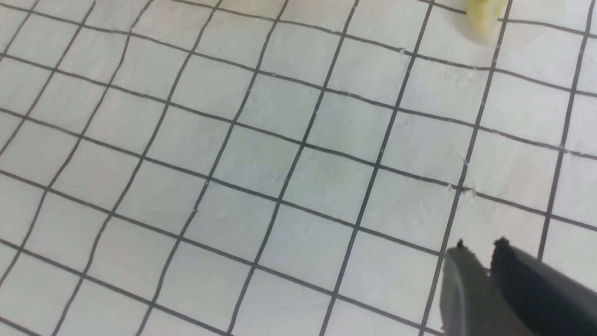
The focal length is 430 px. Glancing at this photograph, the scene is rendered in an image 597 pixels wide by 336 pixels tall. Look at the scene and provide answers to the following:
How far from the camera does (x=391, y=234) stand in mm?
250

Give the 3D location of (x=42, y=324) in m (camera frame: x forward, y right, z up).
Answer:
(0.265, -0.154, -0.094)

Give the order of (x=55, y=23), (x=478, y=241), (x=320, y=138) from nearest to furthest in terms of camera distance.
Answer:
(x=478, y=241)
(x=320, y=138)
(x=55, y=23)

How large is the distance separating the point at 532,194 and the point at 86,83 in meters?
0.304

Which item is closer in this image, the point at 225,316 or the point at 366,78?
the point at 225,316

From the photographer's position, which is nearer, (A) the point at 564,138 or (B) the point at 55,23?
(A) the point at 564,138

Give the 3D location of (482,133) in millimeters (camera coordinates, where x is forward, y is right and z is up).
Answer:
(263, 112, 21)

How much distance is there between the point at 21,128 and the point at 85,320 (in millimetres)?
146

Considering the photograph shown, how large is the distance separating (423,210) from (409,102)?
0.072m

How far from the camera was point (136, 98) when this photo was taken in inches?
12.19

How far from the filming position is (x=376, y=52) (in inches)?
11.66

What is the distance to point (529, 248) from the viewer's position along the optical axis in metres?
0.236

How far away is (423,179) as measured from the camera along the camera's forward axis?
10.20 inches

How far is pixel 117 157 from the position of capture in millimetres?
296

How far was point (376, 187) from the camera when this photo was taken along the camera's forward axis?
10.31 inches

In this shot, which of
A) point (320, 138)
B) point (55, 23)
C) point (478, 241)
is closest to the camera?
point (478, 241)

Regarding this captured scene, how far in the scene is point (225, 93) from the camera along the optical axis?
11.86 inches

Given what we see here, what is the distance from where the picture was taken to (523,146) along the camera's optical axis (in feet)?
0.843

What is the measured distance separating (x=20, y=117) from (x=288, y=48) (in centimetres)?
19.7

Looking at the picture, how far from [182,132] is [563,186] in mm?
237

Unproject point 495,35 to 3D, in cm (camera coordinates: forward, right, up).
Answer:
(28.6, 12.9, 8.7)

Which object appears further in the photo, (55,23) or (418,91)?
(55,23)

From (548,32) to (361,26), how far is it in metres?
0.121
